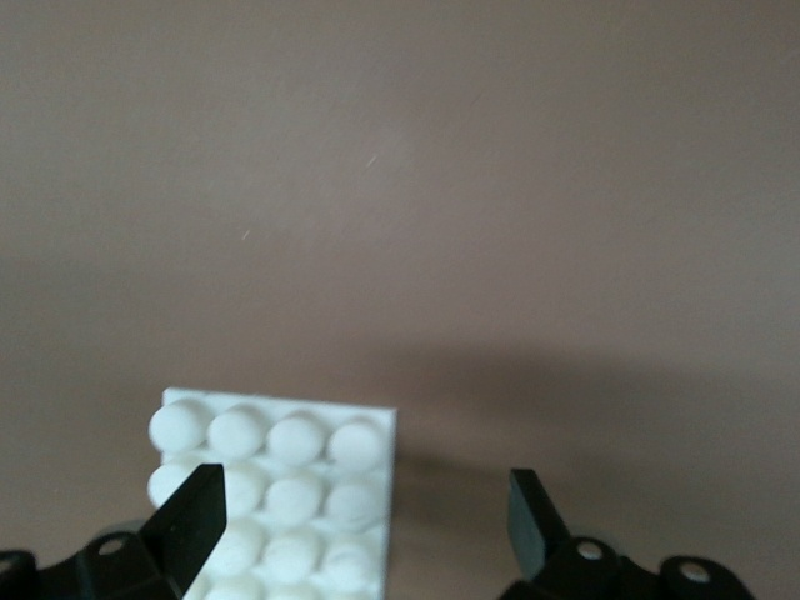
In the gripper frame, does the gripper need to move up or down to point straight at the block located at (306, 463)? Down.
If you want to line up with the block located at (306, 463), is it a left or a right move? Left.
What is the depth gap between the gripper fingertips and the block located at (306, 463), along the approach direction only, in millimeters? Around 80 millimeters.
